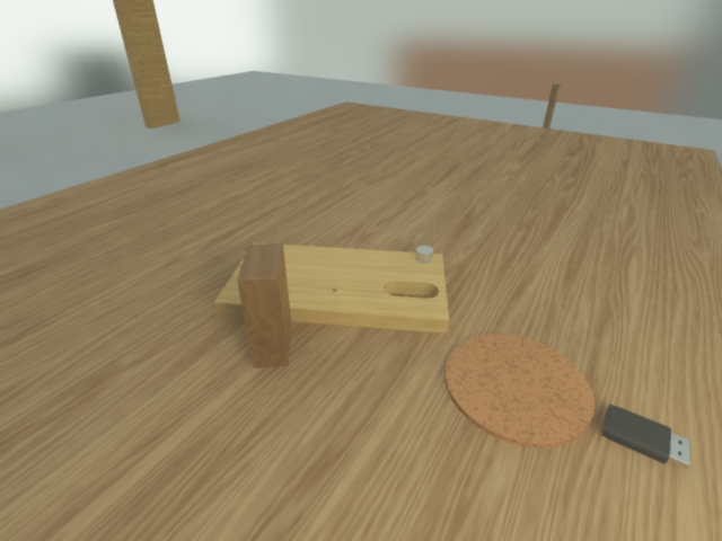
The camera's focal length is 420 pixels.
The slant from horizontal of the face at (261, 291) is 90°.
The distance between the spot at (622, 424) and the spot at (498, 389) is 7 cm.
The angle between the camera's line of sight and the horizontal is 33°.
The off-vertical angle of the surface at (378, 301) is 90°.
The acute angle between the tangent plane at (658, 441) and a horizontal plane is 0°.
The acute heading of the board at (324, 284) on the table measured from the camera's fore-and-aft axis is 84°.
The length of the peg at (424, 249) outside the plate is 1 cm.
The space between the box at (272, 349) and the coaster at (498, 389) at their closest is 11 cm.
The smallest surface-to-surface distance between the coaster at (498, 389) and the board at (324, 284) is 2 cm.
